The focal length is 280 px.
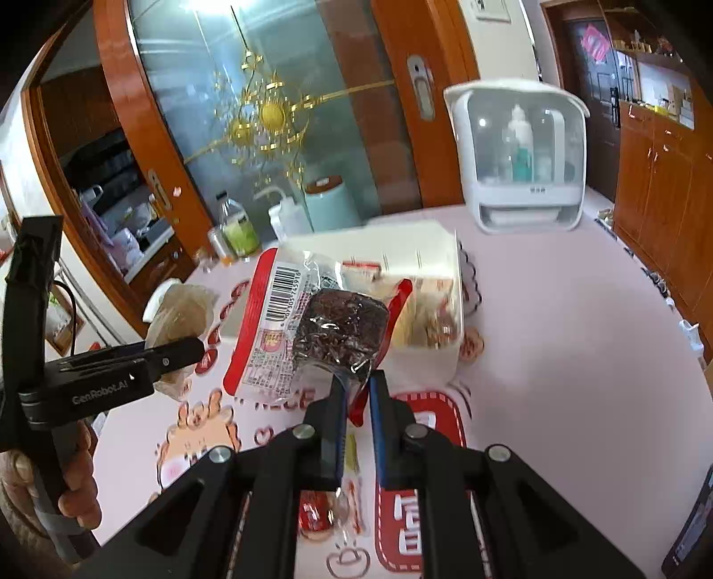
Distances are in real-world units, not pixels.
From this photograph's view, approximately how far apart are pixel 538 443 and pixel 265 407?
345 millimetres

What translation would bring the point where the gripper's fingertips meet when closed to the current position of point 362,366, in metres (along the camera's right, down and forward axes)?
(0.001, -0.011, -0.016)

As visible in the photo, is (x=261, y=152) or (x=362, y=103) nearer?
(x=362, y=103)

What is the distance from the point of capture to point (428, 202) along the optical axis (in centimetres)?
64.7

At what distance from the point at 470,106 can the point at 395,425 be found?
479 mm

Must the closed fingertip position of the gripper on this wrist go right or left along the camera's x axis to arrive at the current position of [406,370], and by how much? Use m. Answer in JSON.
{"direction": "right", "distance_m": 0.051}

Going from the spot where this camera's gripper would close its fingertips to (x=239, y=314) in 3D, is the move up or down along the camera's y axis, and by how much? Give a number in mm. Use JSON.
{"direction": "up", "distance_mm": 25}

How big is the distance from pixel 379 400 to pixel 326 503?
0.226m

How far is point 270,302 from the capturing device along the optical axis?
128mm

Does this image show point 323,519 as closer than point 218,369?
Yes

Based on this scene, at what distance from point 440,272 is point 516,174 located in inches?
9.72

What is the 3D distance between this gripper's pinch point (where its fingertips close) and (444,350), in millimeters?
135

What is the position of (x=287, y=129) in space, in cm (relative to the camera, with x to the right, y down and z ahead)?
(-16.9, -42.8, 54.1)

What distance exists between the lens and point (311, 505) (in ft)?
0.749

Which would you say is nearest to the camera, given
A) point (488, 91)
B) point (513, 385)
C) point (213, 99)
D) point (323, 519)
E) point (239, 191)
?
point (323, 519)

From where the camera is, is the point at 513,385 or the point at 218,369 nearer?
the point at 513,385

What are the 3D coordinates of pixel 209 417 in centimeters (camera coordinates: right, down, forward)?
(-22.9, 17.3, 35.1)

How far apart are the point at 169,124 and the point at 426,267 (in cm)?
78.6

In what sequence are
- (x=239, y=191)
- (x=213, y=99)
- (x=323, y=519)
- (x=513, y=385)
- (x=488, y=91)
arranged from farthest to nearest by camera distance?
(x=239, y=191) → (x=213, y=99) → (x=488, y=91) → (x=513, y=385) → (x=323, y=519)

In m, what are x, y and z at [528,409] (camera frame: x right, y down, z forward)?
(0.192, 0.116, 0.247)

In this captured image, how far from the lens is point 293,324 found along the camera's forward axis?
0.431 ft

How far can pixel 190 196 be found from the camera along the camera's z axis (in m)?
0.647

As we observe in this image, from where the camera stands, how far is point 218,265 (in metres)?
0.740

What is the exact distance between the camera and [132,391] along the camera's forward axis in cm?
9.8

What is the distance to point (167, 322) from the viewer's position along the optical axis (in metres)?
0.169

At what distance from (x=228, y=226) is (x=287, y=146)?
25.1 centimetres

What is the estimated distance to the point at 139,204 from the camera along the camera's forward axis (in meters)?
1.317
